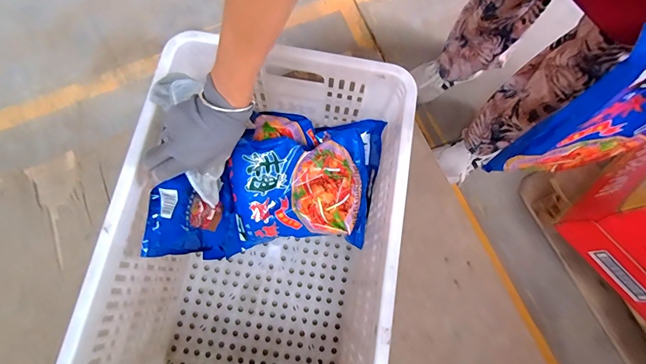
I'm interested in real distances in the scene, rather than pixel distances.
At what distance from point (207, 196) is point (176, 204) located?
4.7 cm

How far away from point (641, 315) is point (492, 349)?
318 millimetres

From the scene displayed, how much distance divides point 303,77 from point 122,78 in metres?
0.665

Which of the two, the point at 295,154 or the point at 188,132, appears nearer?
the point at 188,132

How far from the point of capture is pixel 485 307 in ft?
2.287

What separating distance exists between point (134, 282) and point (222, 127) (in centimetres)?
26.7

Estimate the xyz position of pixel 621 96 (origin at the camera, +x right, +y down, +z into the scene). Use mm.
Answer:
(302, -87, 360)

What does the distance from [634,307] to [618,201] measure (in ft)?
0.841

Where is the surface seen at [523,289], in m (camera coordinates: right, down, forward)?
(0.457, 0.245, 0.815)

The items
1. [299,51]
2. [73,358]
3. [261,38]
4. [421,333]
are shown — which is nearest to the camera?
[261,38]

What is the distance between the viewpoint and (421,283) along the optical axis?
71.0 cm

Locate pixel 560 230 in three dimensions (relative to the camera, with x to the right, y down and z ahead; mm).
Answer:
(488, 98, 732)

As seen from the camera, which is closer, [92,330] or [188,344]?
[92,330]

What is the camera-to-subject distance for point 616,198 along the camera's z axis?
0.631 meters

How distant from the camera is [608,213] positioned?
61.7 cm

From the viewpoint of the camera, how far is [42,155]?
32.85 inches

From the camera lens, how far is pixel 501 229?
34.46 inches

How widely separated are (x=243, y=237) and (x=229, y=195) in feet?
0.289

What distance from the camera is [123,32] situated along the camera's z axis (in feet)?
3.126

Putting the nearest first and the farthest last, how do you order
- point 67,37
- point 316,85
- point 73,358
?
point 73,358
point 316,85
point 67,37

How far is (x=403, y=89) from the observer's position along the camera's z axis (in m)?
0.491

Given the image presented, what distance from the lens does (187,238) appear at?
0.562 metres

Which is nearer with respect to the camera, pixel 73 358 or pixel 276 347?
pixel 73 358
